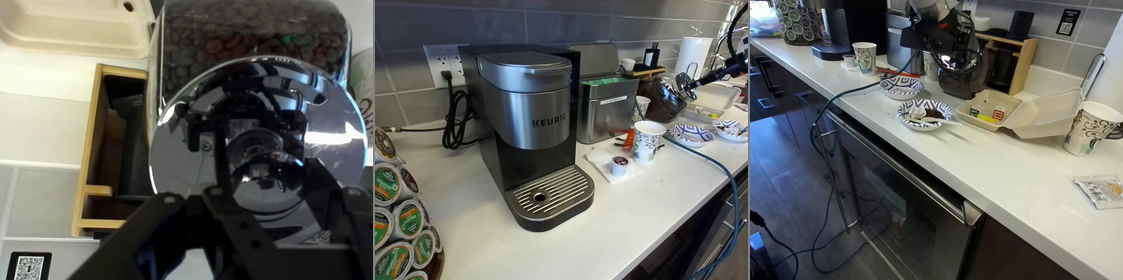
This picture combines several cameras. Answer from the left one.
Q: What depth would a depth sensor at the camera report for the silver lid @ (x=259, y=103) (millimeters)? A rough figure will do. Answer in a sentence.
A: As far as I can tell, the silver lid @ (x=259, y=103) is 175 mm from the camera.
Q: What depth would a depth sensor at the camera report for the point at (x=229, y=9) (millimeters)? A rough figure will do. Answer in a sentence.
A: As far as I can tell, the point at (x=229, y=9) is 196 mm from the camera.
Q: What depth would a depth sensor at the camera report for the point at (x=48, y=219) (millimeters)? A rough figure will do. Answer in a sentence.
A: As far as I can tell, the point at (x=48, y=219) is 438 mm from the camera.
Q: What depth would a depth sensor at the camera report for the point at (x=356, y=78) (millimeters)? A rough figure will do. Answer in a sentence.
A: As far as I can tell, the point at (x=356, y=78) is 319 mm from the camera.
Q: What depth would a depth sensor at the camera report for the point at (x=324, y=21) (millimeters)? A rough figure will do. Answer in a sentence.
A: As far as I can tell, the point at (x=324, y=21) is 193 mm from the camera.
Q: What depth would a depth sensor at the camera report for the point at (x=27, y=100) (millimeters)? A rough figure will do. Answer in a sentence.
A: As far as I can tell, the point at (x=27, y=100) is 462 mm from the camera.
